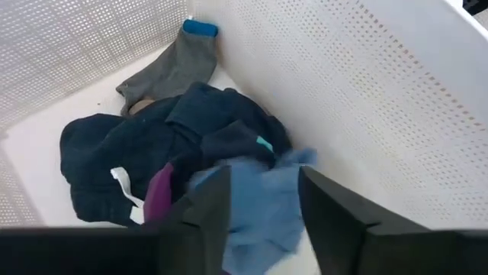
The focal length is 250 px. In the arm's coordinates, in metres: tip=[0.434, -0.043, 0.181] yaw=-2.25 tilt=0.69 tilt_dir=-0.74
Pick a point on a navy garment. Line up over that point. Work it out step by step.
Navy garment: pixel (146, 141)
Going straight down, the gripper lands at: (245, 204)
Offset right in the picture: about -0.095 m
Offset up in the picture: about 0.051 m
Picture right, in the arm's axes = (cos(yaw), sin(yaw)) = (cos(-2.25), sin(-2.25)) = (-0.628, -0.778)
Picture up, in the arm's axes = (-sin(yaw), cos(yaw)) = (0.778, -0.628)
Move = offset right * picture right + offset up * picture up = -0.095 * (-0.628, -0.778) + 0.051 * (0.778, -0.628) = (0.099, 0.042) m
Target = tip + move = (0.434, -0.043) + (0.099, 0.042) = (0.533, -0.001) m
Distance to move = sqrt(0.099^2 + 0.042^2) = 0.108 m
Lined up to begin with (within 0.02 m)? 0.108 >= 0.02, so no
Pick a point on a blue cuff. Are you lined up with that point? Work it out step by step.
Blue cuff: pixel (200, 28)
Going straight down, the gripper lands at: (245, 204)
Offset right in the picture: about -0.054 m
Offset up in the picture: about 0.194 m
Picture right, in the arm's axes = (cos(yaw), sin(yaw)) = (cos(-2.25), sin(-2.25)) = (-0.628, -0.778)
Picture up, in the arm's axes = (-sin(yaw), cos(yaw)) = (0.778, -0.628)
Move = offset right * picture right + offset up * picture up = -0.054 * (-0.628, -0.778) + 0.194 * (0.778, -0.628) = (0.185, -0.080) m
Target = tip + move = (0.434, -0.043) + (0.185, -0.080) = (0.619, -0.123) m
Distance to move = sqrt(0.185^2 + (-0.080)^2) = 0.202 m
Lined up (within 0.02 m)? 0.202 >= 0.02, so no
